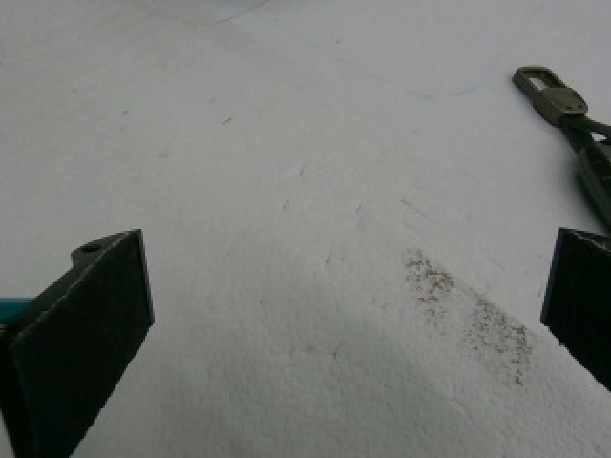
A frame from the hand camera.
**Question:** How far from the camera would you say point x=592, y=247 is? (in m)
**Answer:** 0.080

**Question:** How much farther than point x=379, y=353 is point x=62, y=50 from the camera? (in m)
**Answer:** 0.068

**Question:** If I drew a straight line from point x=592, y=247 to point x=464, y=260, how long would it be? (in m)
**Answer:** 0.073

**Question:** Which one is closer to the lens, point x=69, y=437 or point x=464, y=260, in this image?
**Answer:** point x=69, y=437

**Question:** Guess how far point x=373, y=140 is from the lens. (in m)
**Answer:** 0.184

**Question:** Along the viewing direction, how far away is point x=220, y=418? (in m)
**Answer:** 0.114

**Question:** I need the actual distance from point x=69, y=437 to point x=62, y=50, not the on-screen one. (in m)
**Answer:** 0.196

